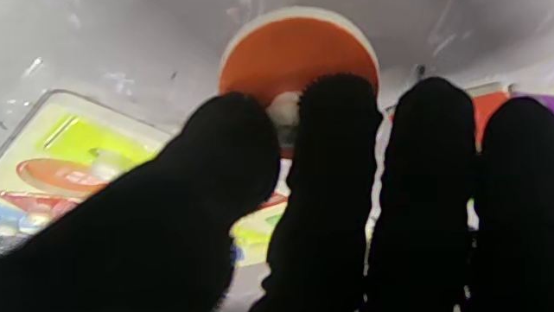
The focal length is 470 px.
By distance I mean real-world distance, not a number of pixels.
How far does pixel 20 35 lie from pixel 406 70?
0.400 ft

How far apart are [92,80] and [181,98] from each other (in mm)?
31

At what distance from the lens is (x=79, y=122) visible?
0.668 ft

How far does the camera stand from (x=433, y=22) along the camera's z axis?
12.2 centimetres

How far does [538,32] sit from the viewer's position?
0.116 m

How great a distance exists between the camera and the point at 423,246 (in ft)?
0.311

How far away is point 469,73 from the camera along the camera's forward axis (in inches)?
5.39

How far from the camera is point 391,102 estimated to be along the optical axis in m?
0.158

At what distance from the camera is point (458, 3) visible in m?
0.114

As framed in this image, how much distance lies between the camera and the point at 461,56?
0.429 ft

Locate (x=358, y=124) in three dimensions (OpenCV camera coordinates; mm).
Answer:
(18, -7, 100)

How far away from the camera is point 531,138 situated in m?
0.092

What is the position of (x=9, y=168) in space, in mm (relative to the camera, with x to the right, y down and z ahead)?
(-131, 6, 263)

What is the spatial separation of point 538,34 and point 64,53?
147mm

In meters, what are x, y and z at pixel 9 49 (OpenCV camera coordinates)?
(-0.087, -0.035, 0.173)
